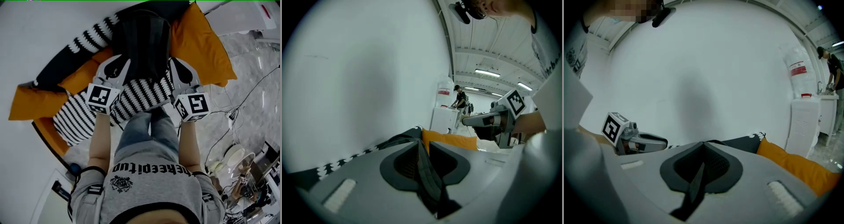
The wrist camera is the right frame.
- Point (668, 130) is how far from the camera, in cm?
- It's about 49.3cm away.
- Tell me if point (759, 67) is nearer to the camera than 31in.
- Yep
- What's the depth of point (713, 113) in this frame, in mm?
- It's about 447mm away.
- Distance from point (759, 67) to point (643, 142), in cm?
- 74.5cm
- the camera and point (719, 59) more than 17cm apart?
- Yep
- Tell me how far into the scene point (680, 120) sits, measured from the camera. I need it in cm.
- That's 47.3cm.
